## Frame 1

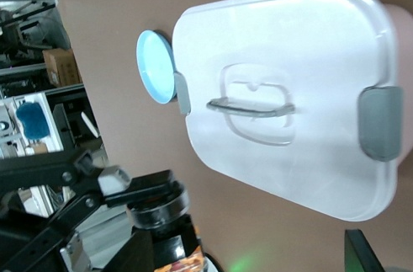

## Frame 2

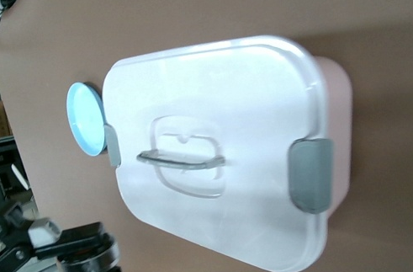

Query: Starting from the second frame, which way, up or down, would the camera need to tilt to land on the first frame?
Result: down
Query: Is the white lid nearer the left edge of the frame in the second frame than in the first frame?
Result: yes
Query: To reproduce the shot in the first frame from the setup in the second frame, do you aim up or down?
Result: down
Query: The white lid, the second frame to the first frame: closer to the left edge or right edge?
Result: right edge
